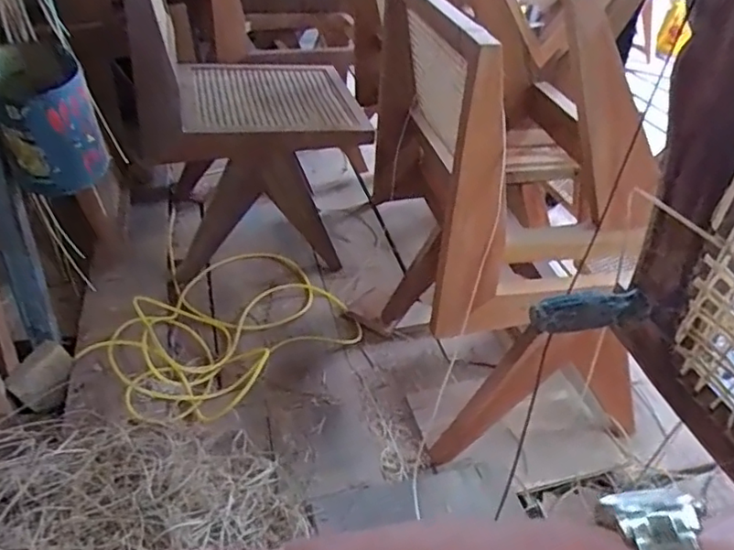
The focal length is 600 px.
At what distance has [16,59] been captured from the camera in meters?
1.104

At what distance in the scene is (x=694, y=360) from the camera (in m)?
0.418

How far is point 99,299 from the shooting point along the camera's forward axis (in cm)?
166.1

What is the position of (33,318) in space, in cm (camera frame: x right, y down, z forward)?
(-72.5, 9.6, 131.3)

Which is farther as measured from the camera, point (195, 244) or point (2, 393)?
point (195, 244)

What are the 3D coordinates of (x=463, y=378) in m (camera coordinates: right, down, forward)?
(0.234, 0.250, 1.458)

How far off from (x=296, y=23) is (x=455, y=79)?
1563 mm

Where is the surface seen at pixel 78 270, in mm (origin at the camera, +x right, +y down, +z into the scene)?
(-669, -11, 1398)

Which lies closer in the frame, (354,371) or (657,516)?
(657,516)

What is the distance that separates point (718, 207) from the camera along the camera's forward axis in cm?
38.8

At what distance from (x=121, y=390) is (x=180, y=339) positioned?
0.864 ft

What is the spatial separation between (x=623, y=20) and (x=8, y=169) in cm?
124.0

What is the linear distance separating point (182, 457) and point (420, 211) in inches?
41.84

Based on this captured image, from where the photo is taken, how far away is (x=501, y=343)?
4.743ft

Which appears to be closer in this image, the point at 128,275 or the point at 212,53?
the point at 128,275

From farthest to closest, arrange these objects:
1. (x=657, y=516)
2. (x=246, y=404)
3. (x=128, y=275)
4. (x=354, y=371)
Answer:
1. (x=128, y=275)
2. (x=354, y=371)
3. (x=246, y=404)
4. (x=657, y=516)

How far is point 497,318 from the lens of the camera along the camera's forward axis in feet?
3.306

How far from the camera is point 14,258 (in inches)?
47.04

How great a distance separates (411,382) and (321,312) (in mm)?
313

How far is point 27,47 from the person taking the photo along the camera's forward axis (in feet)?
3.604

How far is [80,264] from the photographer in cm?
138.1

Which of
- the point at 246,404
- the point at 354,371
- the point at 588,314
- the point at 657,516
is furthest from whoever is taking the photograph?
the point at 354,371

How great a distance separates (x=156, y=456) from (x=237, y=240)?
695 mm
